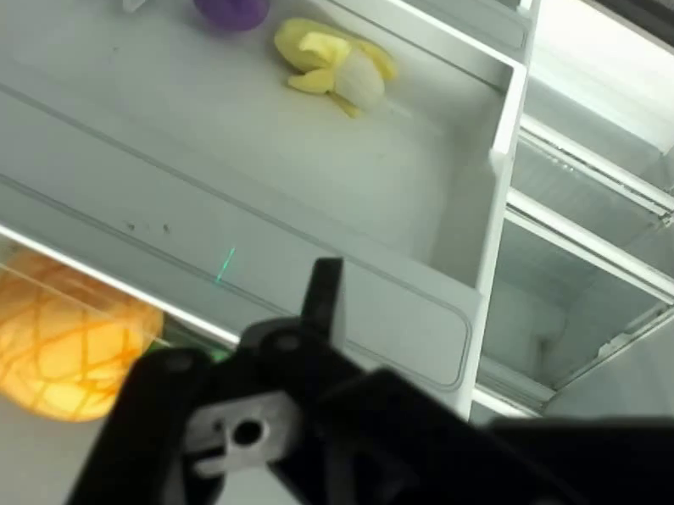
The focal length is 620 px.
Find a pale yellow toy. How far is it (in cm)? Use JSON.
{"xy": [347, 67], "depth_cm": 61.8}
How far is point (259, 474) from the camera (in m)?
0.39
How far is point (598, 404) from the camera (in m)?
1.10
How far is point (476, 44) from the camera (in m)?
0.52
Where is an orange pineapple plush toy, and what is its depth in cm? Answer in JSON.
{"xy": [52, 334], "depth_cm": 29.7}
